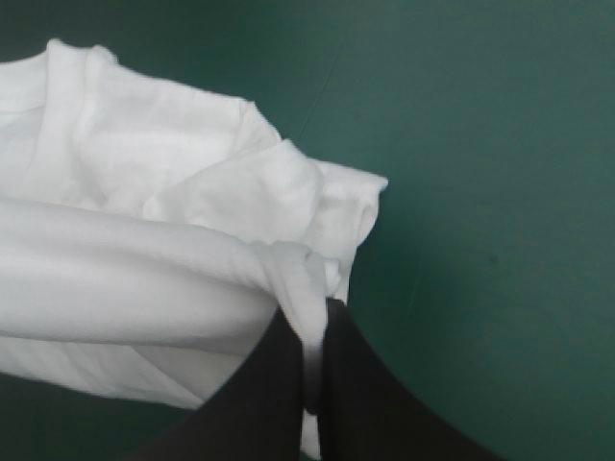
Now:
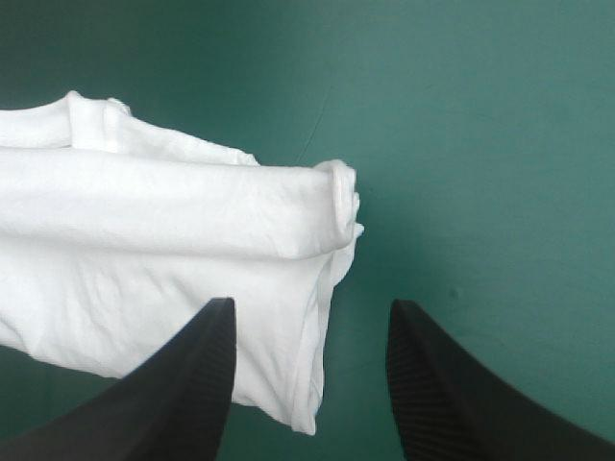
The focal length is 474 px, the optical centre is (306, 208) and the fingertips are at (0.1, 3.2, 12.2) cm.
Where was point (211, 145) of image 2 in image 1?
[209, 95]
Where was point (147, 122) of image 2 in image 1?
[135, 70]
